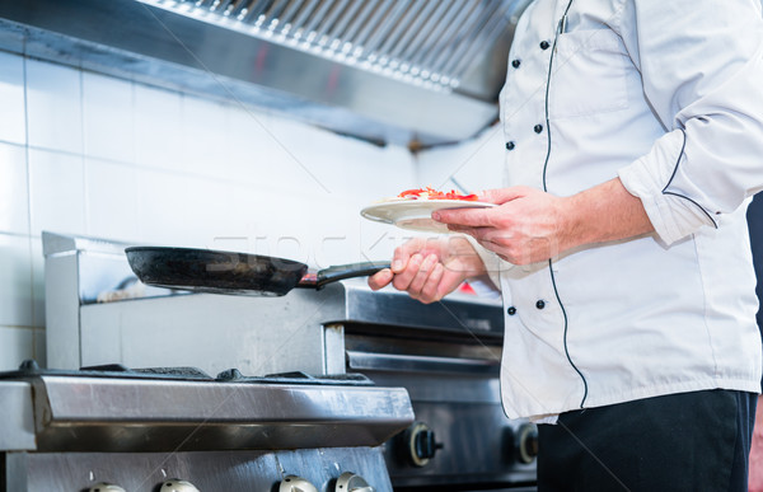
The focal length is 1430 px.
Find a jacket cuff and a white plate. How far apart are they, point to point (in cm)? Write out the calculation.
Jacket cuff: at (660, 190), depth ≈ 178.8 cm
White plate: at (416, 212), depth ≈ 195.7 cm
Gap across the image ≈ 30.2 cm
Depth gap = 195.7 − 178.8 = 16.9 cm
Straight-line distance = √(gap across the image² + depth gap²) = √(30.2² + 16.9²) = 34.6 cm
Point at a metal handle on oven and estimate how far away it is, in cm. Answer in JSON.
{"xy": [420, 364], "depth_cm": 236.9}
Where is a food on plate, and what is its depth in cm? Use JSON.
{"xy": [434, 195], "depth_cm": 195.1}
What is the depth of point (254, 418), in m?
1.77
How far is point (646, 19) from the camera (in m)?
1.83
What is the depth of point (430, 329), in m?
2.38
